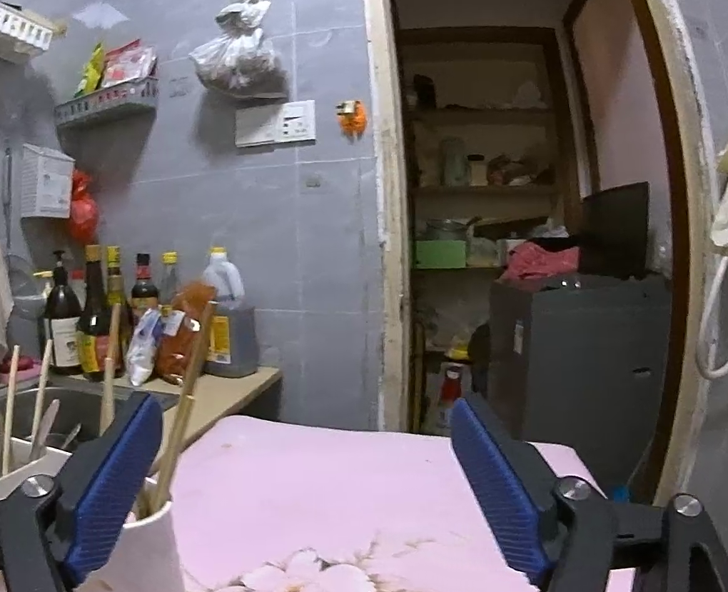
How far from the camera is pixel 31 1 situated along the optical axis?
628 mm

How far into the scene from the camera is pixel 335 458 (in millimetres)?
478

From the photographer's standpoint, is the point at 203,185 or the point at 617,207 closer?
the point at 203,185

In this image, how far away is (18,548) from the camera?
0.159ft

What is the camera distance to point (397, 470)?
450mm

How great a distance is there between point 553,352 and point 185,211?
1012 millimetres

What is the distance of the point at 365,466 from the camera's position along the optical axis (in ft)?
1.509

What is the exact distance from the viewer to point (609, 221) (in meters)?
1.344

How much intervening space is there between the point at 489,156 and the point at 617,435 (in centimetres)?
141.5

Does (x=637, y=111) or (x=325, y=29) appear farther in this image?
(x=637, y=111)

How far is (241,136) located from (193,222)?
0.696 ft

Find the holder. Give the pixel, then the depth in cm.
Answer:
(149, 582), 15.8 cm

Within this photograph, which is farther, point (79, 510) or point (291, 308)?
point (291, 308)

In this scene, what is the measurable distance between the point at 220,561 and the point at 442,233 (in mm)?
1842

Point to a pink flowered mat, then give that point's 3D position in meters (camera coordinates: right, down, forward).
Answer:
(377, 518), at (0.018, 0.201, 0.364)

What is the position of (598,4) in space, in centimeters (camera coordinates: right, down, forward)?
(98.0, -111.1, 126.8)

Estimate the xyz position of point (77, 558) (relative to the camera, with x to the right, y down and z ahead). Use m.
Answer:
(-0.050, 0.049, 0.056)

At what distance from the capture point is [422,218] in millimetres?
2076

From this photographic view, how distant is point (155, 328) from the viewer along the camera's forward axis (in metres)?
0.759
